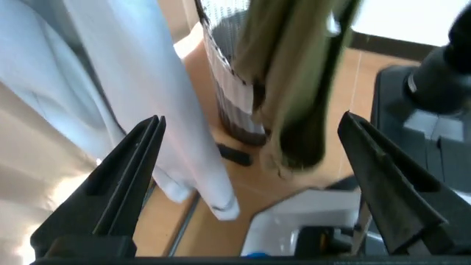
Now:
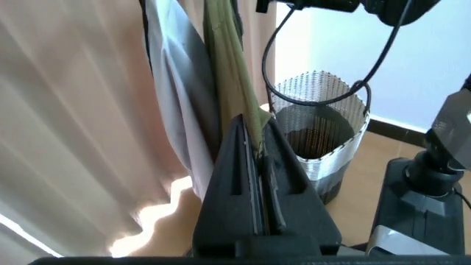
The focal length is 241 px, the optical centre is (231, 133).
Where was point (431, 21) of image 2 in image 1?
out of view
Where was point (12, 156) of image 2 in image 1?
out of view
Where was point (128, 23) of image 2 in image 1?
out of view
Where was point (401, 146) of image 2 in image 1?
[361, 55]
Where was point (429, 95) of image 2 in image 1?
out of view
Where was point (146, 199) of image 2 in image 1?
[46, 173]
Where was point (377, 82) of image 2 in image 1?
out of view
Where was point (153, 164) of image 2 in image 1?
[36, 124]
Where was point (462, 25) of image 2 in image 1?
out of view
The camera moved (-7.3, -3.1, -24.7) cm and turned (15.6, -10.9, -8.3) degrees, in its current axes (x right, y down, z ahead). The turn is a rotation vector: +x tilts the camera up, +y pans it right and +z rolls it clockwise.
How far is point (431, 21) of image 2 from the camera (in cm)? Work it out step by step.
In image 1: out of view, so can't triangulate
Estimated depth ~ 93.6 cm
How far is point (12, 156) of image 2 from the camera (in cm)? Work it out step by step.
In image 1: out of view, so can't triangulate
Estimated depth ~ 56.5 cm
